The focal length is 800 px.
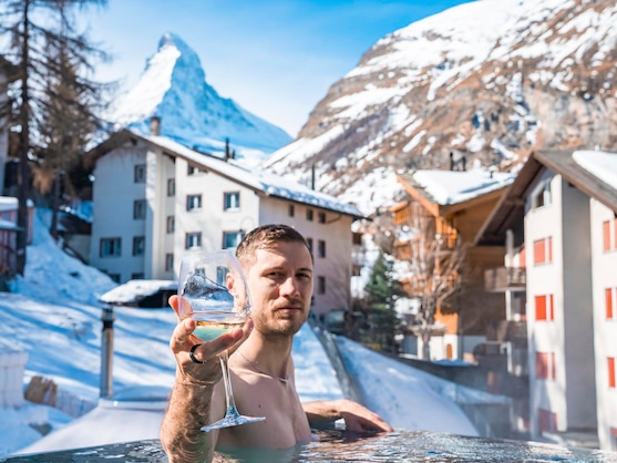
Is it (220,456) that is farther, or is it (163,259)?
(163,259)

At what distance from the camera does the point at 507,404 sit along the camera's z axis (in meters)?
24.5

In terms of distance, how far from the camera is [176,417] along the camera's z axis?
2.02 m

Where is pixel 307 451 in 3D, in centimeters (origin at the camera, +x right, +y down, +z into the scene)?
(0, 79, 287)

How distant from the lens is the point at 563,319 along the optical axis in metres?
21.0

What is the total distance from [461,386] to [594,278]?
708cm

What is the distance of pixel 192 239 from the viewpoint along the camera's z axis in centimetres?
3212

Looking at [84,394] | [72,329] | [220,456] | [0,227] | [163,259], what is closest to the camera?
[220,456]

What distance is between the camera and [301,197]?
3153 cm

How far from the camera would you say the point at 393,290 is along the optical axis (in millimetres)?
33858

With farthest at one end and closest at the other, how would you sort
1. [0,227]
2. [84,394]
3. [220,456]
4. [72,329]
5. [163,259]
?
[163,259] > [0,227] > [72,329] > [84,394] > [220,456]

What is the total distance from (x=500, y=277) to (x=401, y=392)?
17.9 feet

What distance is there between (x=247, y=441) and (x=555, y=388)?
787 inches

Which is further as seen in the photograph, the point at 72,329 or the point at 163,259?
the point at 163,259

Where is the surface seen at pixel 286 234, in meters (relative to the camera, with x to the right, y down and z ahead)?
(-0.08, 0.01, 2.73)

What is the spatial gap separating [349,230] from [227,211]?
22.7 feet

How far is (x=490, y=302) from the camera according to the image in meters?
32.2

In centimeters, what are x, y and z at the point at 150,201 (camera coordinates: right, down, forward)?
(-667, -128, 3353)

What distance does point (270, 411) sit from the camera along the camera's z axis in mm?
2833

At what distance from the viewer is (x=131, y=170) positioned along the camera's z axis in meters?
34.4

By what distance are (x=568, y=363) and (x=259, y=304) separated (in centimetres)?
1959

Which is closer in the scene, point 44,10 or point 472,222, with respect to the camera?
point 44,10

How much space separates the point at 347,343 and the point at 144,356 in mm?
8147
